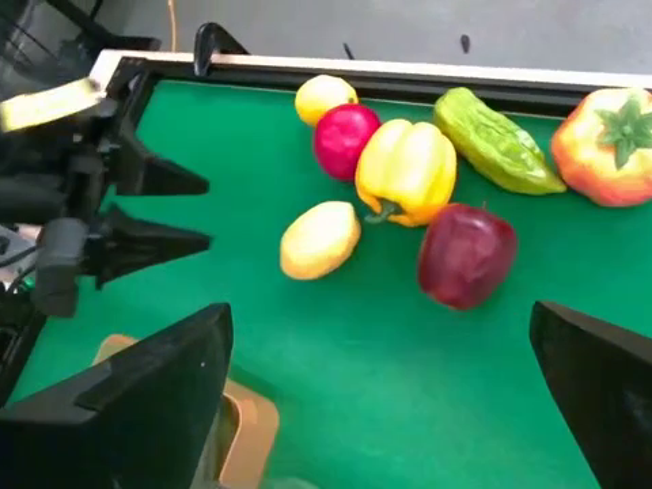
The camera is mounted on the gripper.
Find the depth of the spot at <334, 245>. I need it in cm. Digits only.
37.5

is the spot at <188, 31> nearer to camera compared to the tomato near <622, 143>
no

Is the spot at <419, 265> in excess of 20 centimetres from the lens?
yes

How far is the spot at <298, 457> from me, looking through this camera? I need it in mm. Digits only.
380

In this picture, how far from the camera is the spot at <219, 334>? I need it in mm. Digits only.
98

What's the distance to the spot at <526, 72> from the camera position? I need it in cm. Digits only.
37.4

